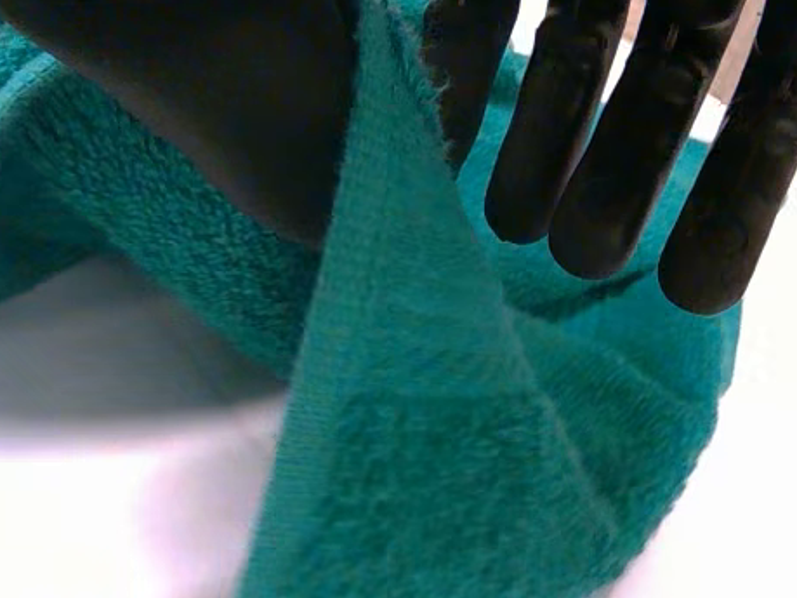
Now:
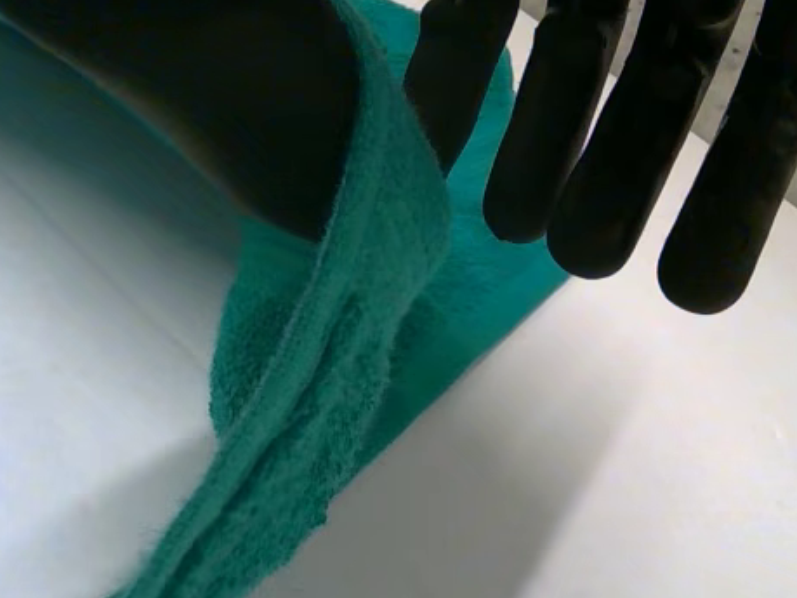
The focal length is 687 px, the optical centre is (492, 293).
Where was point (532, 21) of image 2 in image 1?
hidden
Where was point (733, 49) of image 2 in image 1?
out of view
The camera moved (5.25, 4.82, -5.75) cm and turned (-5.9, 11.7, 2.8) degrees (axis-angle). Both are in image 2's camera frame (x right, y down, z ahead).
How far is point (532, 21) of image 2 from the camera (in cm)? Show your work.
Match in image 1: hidden, so can't triangulate
Depth ≈ 66.2 cm
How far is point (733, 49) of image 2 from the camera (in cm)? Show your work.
Match in image 1: out of view, so can't triangulate
Depth ≈ 59.4 cm
